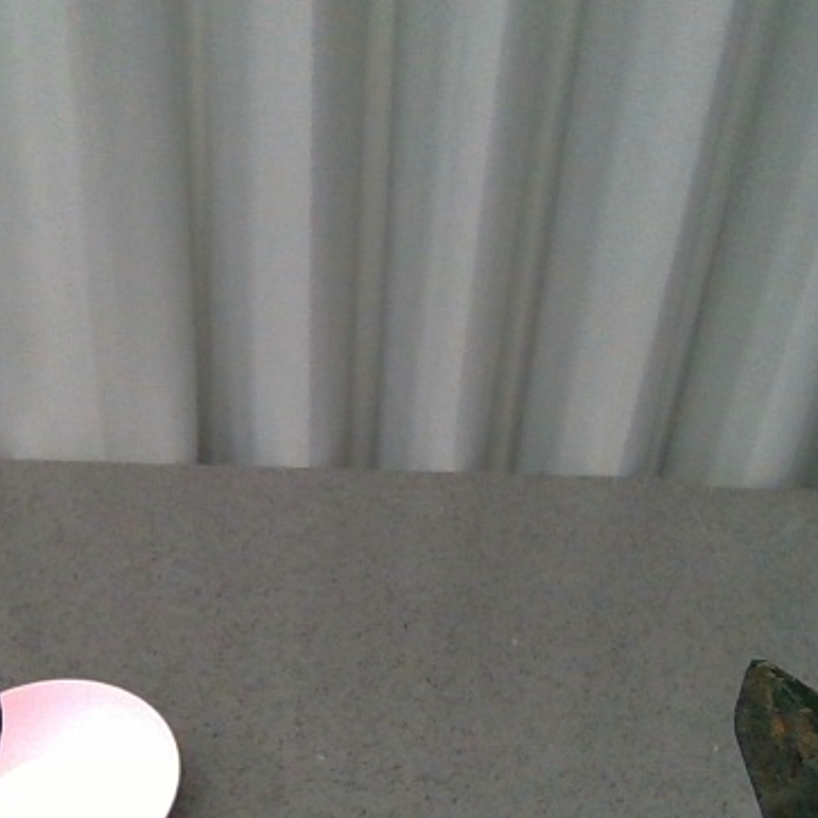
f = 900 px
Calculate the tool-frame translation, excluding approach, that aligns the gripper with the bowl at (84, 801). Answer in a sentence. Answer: To line the gripper up with the bowl at (84, 801) in its own frame, it should move 0.104 m left and 0.290 m down.
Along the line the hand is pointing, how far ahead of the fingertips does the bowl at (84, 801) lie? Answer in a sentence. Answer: Along the gripper's pointing direction, the bowl at (84, 801) lies ahead of the fingertips by 0.229 m.
